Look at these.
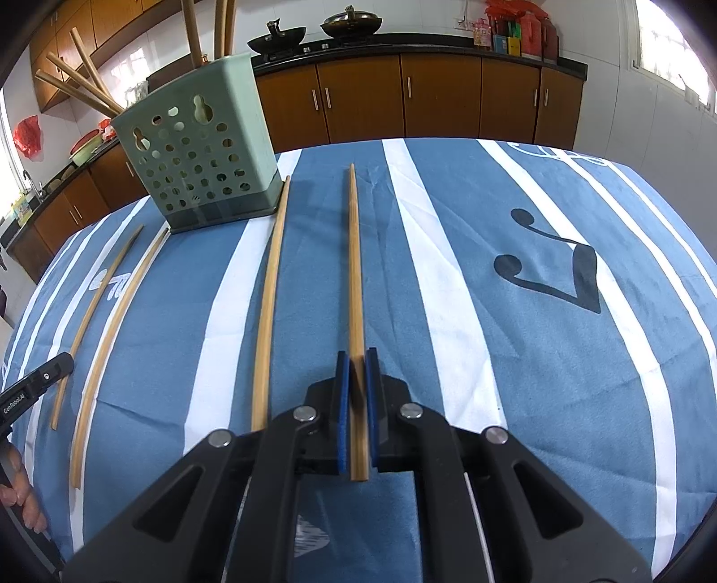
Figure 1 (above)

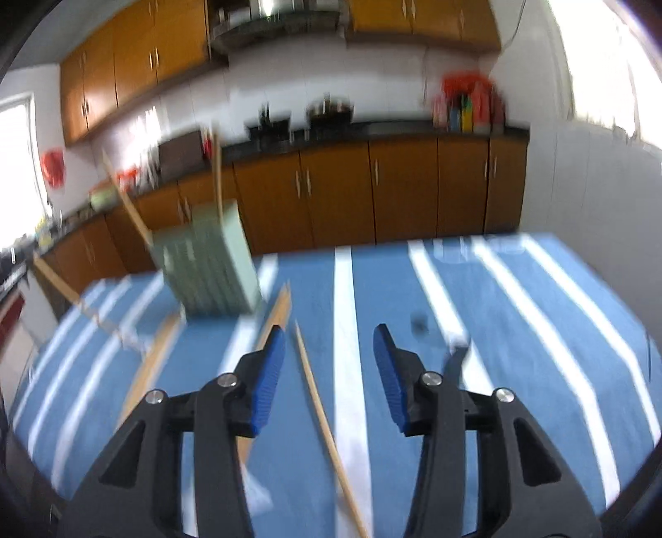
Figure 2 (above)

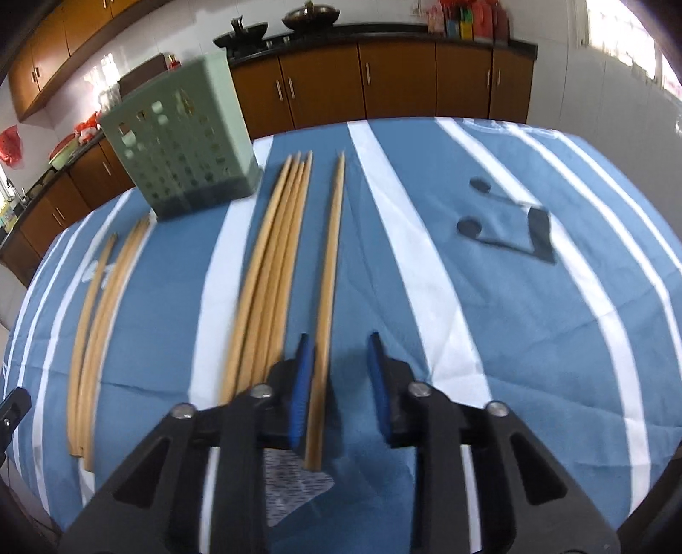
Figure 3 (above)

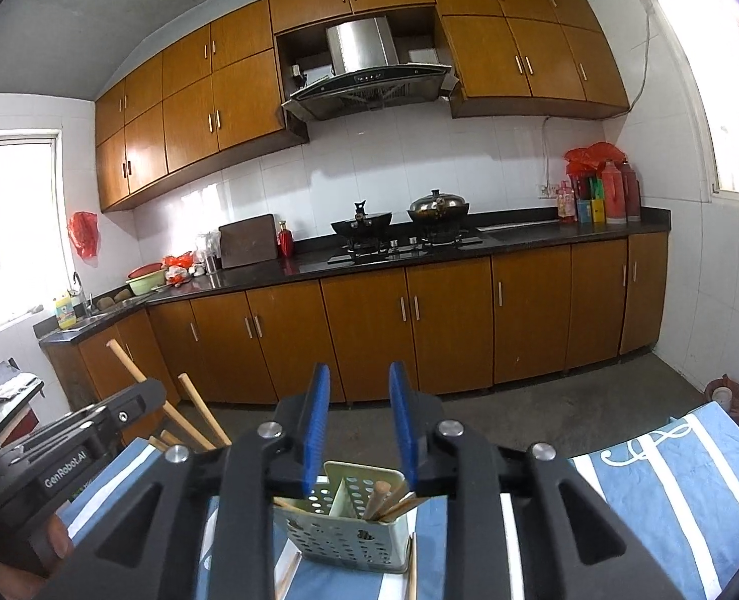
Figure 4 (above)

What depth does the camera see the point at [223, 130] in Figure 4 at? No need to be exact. Roughly 53 inches.
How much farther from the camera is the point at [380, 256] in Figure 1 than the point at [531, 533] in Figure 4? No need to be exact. 5 inches.
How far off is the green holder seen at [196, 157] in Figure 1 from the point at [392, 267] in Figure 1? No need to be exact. Roughly 7 inches.
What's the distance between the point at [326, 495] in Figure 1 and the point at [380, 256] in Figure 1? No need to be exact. Roughly 6 inches.
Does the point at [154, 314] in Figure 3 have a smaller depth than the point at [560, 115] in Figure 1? Yes.
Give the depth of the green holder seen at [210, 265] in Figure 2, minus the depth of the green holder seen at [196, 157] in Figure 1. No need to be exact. 4 inches.
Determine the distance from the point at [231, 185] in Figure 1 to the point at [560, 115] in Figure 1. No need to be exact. Roughly 71 inches.
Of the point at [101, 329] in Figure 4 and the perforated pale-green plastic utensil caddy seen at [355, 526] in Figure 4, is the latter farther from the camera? No.
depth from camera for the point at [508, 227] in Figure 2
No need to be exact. Roughly 60 inches.
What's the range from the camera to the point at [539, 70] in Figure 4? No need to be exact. Roughly 43 inches.
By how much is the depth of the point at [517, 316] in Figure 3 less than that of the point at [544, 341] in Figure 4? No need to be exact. 48 inches.
